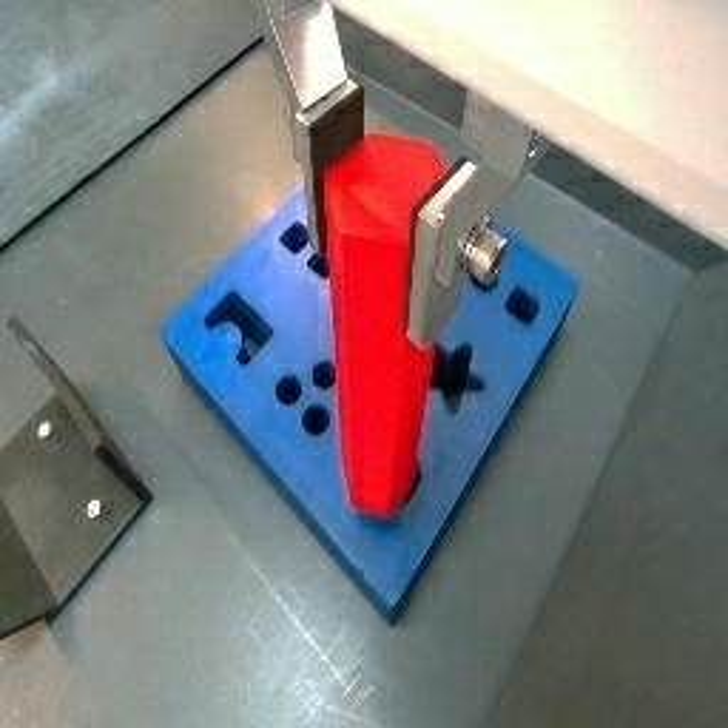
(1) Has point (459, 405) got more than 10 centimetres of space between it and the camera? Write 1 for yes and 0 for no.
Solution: 1
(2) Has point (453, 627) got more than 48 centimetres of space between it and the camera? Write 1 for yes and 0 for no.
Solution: 0
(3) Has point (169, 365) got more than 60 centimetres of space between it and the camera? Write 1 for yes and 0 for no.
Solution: 0
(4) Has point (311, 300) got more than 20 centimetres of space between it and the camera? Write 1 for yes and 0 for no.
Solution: 1
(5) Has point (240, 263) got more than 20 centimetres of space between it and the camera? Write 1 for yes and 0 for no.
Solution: 1
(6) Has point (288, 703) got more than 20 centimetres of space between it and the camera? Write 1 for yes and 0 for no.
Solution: 1
